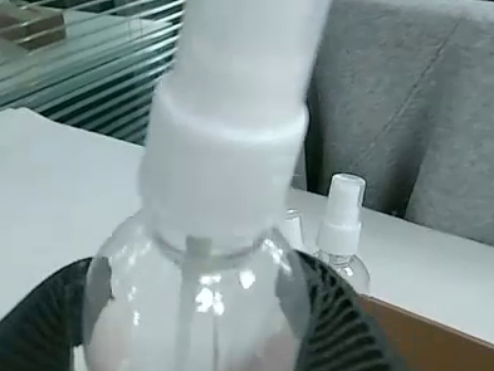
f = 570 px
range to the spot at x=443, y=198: 521 millimetres
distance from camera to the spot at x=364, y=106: 534 millimetres
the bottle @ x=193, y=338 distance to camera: 103 millimetres
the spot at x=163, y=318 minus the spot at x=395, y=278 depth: -367 millimetres
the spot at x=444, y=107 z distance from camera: 483 millimetres
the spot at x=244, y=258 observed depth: 103 millimetres
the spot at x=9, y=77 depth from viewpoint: 849 millimetres
